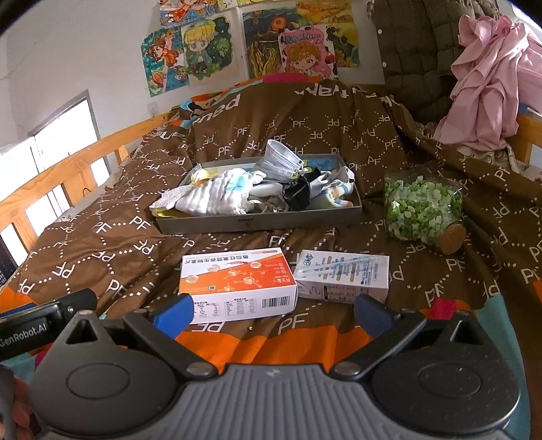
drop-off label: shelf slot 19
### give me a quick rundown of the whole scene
A bed with a brown patterned cover has a shallow grey tray of crumpled cloths on it, with two boxes in front and a clear container of green stuff to the right. Colourful pictures are on the wall behind, and a dark quilted item and a pink cloth hang at the upper right. Black rounded hardware fills the bottom of the view.

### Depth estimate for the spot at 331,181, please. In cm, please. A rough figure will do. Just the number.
40

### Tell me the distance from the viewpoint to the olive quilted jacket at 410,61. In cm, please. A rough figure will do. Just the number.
61

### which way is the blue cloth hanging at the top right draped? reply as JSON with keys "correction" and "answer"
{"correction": "the cloth hanging at the top right is pink, not blue", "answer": "it hangs down in loose folds"}

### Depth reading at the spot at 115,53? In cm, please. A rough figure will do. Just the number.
95

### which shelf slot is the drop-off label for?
The drop-off label is for shelf slot 19.

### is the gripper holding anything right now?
Nothing that I can see.

